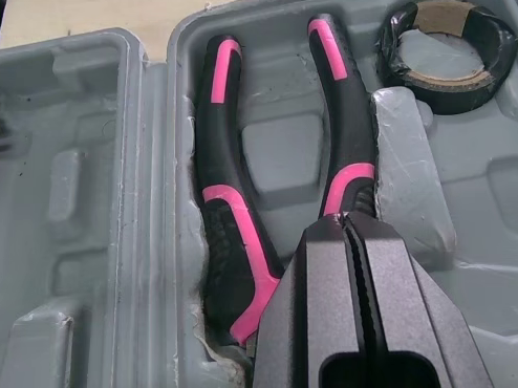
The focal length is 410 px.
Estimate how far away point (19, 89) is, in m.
0.16
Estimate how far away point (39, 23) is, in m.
0.19
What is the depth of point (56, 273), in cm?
13.1
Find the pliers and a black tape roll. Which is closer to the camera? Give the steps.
Pliers: pixel (245, 270), depth: about 11.0 cm
Black tape roll: pixel (451, 97), depth: about 13.2 cm
Depths: 11.0 < 13.2
Closer: pliers
